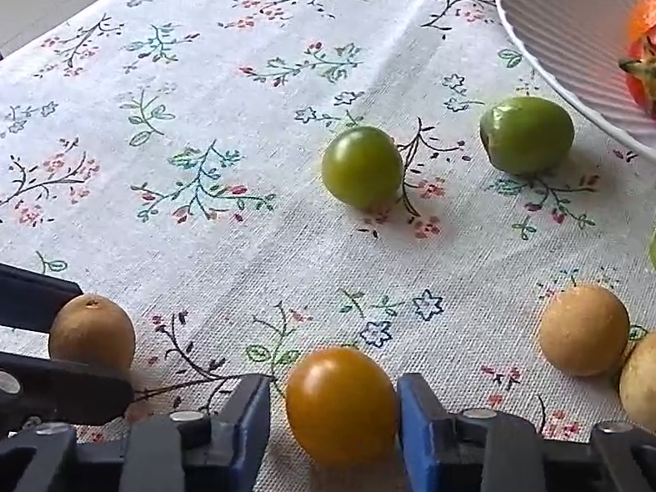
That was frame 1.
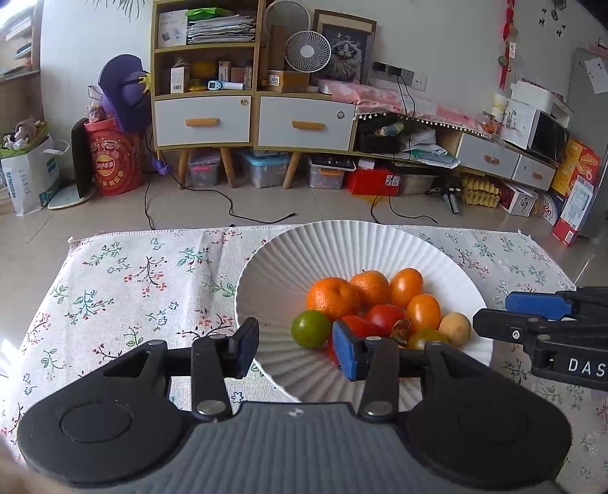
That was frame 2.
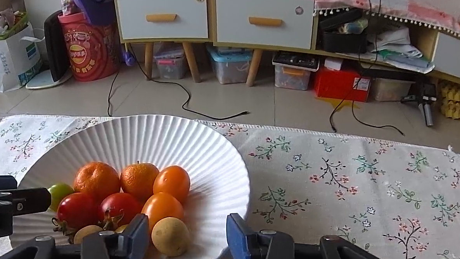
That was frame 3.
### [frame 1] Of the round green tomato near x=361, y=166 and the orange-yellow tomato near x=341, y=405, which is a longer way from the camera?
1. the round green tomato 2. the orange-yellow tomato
1

